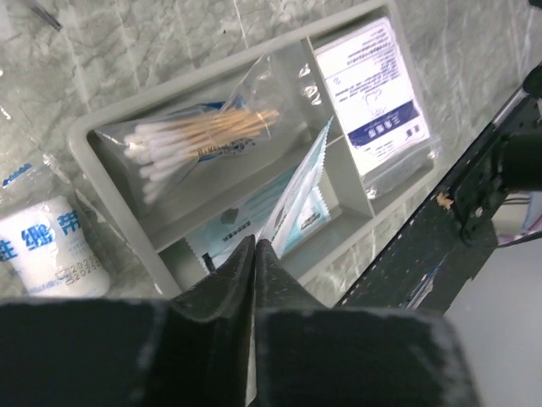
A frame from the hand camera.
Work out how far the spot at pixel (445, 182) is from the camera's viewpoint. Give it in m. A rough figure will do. 0.34
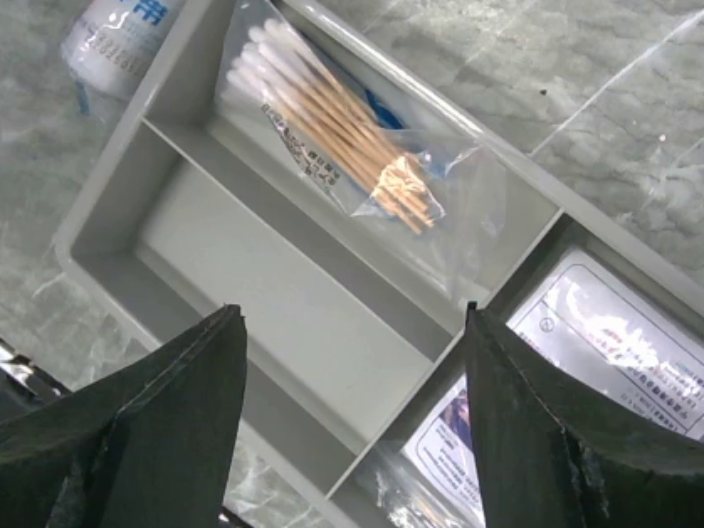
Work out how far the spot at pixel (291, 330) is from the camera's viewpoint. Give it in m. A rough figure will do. 0.27
